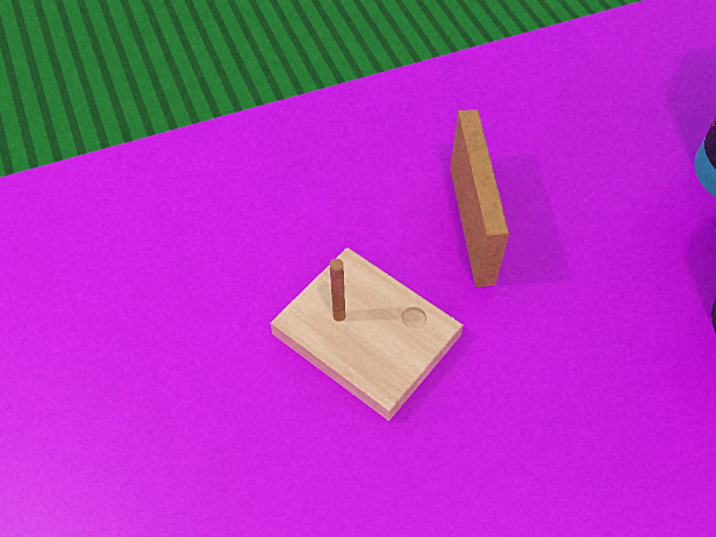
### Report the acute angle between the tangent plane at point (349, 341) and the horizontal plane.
0°

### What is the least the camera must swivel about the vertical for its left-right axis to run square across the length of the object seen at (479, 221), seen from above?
5°

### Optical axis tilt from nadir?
34°

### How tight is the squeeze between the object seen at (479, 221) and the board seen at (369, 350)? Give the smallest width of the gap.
1 inch

